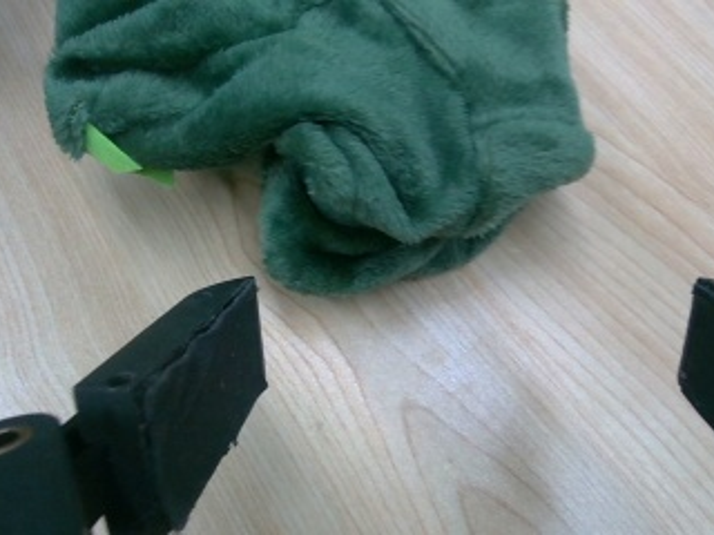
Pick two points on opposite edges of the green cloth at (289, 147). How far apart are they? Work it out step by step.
Real size ≈ 14.5 cm
Opposite edges: (63, 147), (592, 147)
Size in pixels = 592 − 63 = 529 px
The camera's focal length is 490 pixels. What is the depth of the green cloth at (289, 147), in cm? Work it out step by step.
Distance = focal length × real size / size in pixels = 490 × 14.5 / 529 = 13.4 cm
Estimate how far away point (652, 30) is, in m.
0.215
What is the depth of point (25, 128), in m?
0.168
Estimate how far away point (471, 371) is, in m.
0.149
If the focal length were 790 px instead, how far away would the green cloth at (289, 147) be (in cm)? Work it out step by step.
Distance = focal length × real size / size in pixels = 790 × 14.5 / 529 = 21.7 cm
